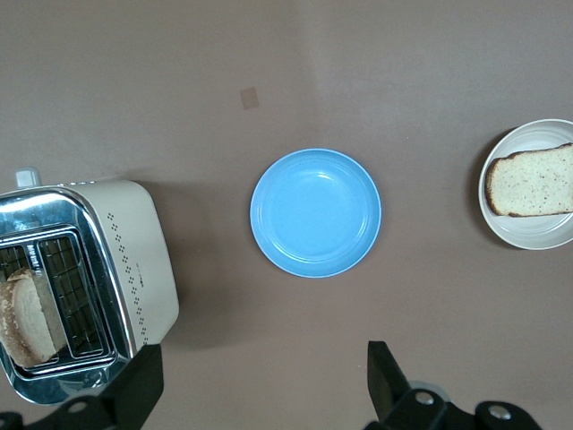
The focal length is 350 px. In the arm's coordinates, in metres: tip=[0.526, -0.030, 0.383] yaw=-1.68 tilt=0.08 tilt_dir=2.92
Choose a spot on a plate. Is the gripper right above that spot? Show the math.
Plate: at (315, 203)
Where the gripper would land: (284, 217)
Gap right in the picture: about 0.049 m
Gap up in the picture: about 0.021 m
Picture right, in the arm's axes = (cos(yaw), sin(yaw)) = (cos(-1.68), sin(-1.68)) = (-0.109, -0.994)
Picture up, in the arm's axes = (-sin(yaw), cos(yaw)) = (0.994, -0.109)
Move = gap right * picture right + gap up * picture up = 0.049 * (-0.109, -0.994) + 0.021 * (0.994, -0.109) = (0.016, -0.051) m
New position = tip + move = (0.526, -0.030) + (0.016, -0.051) = (0.542, -0.081) m
Length of the move = sqrt(0.016^2 + (-0.051)^2) = 0.053 m
Lined up (within 0.02 m)? 0.053 >= 0.02, so no
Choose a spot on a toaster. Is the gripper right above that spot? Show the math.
Toaster: at (88, 235)
Where the gripper would land: (284, 217)
Gap right in the picture: about -0.207 m
Gap up in the picture: about 0.015 m (measured parallel to the ground, though from here the point appears below the landing spot)
Picture right, in the arm's axes = (cos(yaw), sin(yaw)) = (cos(-1.68), sin(-1.68)) = (-0.109, -0.994)
Picture up, in the arm's axes = (-sin(yaw), cos(yaw)) = (0.994, -0.109)
Move = gap right * picture right + gap up * picture up = -0.207 * (-0.109, -0.994) + 0.015 * (0.994, -0.109) = (0.037, 0.204) m
New position = tip + move = (0.526, -0.030) + (0.037, 0.204) = (0.563, 0.174) m
Length of the move = sqrt(0.037^2 + 0.204^2) = 0.207 m
Lined up (within 0.02 m)? 0.207 >= 0.02, so no
